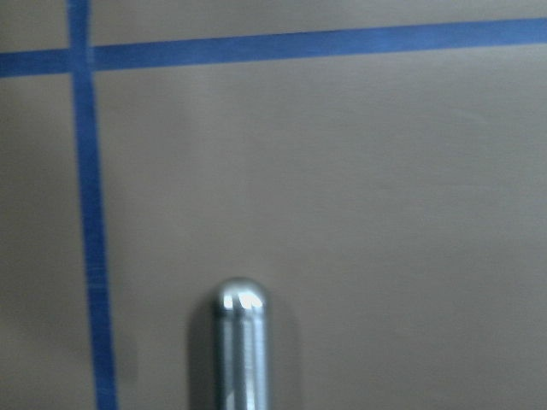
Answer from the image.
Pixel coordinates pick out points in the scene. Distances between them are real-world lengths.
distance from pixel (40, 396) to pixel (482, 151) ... 21.2 centimeters
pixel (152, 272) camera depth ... 16.5 centimeters
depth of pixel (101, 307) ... 16.7 centimeters
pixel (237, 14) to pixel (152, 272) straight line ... 10.9 centimeters
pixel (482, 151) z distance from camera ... 15.7 centimeters
